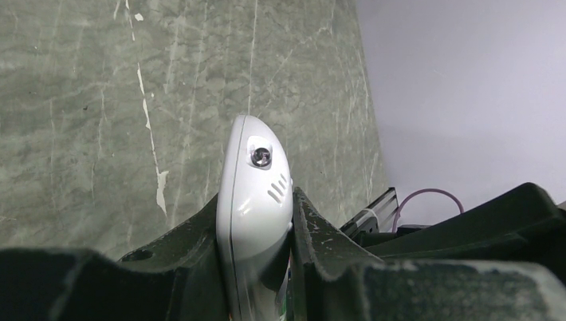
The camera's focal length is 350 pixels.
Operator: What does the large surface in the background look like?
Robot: It is a worn grey-green surface with pale scuffs and streaks.
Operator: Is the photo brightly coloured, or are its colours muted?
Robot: The colours are muted, mostly grey, black and white.
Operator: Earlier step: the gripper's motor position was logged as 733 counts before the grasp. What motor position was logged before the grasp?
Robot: The logged motor position was 733 counts.
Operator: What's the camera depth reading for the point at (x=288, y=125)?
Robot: 17.0 inches
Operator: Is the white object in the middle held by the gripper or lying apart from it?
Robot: Held by the gripper
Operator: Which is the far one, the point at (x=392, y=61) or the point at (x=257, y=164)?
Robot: the point at (x=392, y=61)
